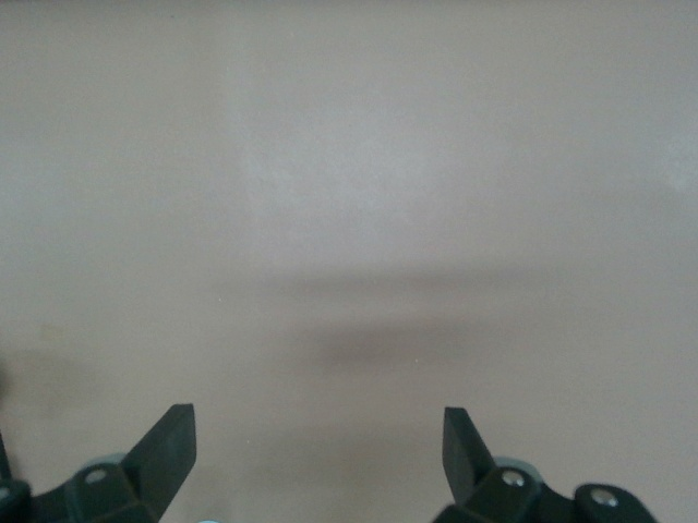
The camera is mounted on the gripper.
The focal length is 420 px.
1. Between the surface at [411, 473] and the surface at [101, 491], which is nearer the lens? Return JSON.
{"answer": "surface at [101, 491]"}
